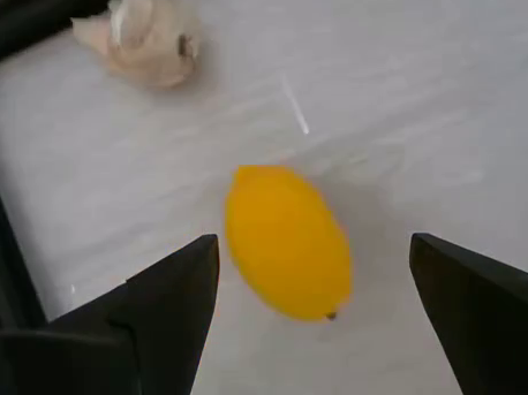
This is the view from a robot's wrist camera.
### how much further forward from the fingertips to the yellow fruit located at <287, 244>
27 millimeters.

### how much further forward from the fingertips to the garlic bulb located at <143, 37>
64 millimeters.

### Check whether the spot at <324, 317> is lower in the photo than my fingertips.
Yes.

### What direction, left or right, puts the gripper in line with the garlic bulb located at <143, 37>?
The garlic bulb located at <143, 37>? left.

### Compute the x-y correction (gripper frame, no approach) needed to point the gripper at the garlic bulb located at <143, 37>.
It's 65 millimeters left and 63 millimeters up.

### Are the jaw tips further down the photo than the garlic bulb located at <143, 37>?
Yes.

